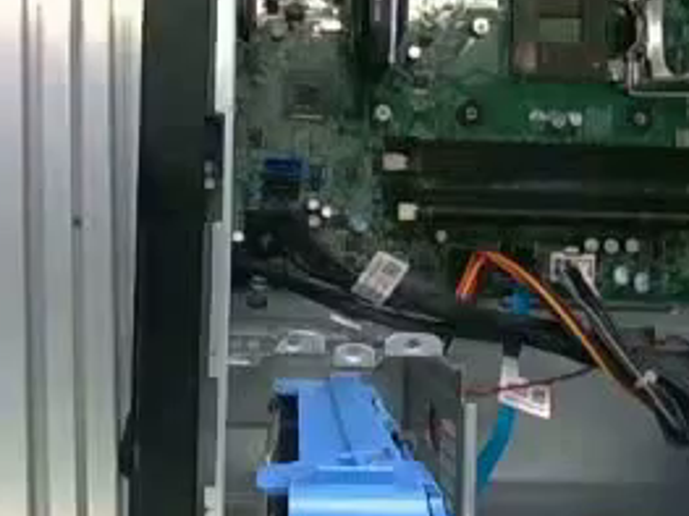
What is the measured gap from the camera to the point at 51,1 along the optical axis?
0.469m

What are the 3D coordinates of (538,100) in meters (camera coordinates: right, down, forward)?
(0.085, -0.069, 0.467)

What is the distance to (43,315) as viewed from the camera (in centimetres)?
46.8

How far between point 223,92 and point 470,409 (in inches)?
4.71

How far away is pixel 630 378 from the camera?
1.345ft

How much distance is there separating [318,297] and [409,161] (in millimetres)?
83

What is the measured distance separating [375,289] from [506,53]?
0.141 meters

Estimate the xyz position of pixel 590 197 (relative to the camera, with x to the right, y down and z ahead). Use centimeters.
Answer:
(10.5, -2.6, 45.3)

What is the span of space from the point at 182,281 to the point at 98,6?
22.4 centimetres

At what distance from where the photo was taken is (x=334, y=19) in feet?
1.503

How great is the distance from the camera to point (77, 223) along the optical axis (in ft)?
1.539

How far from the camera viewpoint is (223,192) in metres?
0.302

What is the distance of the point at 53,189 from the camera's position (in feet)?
1.533

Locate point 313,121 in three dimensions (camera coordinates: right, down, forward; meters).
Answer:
(-0.014, -0.060, 0.457)

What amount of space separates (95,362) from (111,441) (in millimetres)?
36

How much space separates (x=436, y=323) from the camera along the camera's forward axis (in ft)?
1.304

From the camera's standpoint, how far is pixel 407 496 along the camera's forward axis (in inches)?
4.83

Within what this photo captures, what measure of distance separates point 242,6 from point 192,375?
21.3 centimetres
